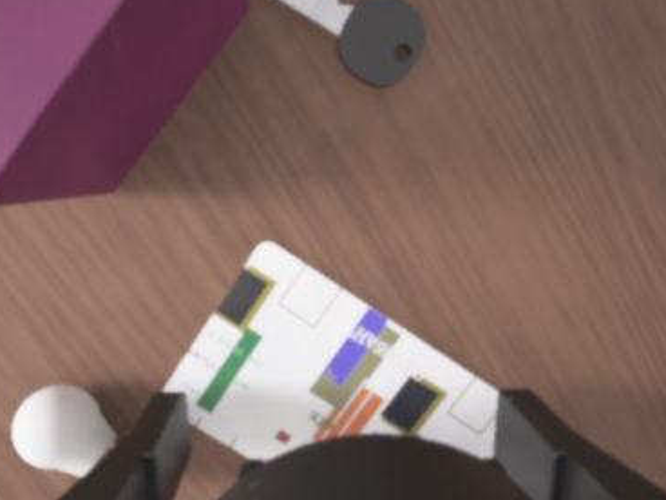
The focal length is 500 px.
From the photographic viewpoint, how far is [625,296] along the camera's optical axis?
13.5 cm

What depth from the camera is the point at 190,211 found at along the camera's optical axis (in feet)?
0.404

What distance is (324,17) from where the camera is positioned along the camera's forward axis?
11.6 cm

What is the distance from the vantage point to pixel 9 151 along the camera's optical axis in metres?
0.066

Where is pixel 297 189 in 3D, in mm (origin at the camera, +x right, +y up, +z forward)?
(-9, 15, 125)

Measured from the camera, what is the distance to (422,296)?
13.1 cm

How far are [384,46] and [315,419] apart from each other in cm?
9.6

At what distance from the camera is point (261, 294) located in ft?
0.416

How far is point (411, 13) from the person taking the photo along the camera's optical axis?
117 millimetres

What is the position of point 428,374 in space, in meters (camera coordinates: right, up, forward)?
(0.025, -0.033, 0.134)

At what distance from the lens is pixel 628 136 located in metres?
0.129
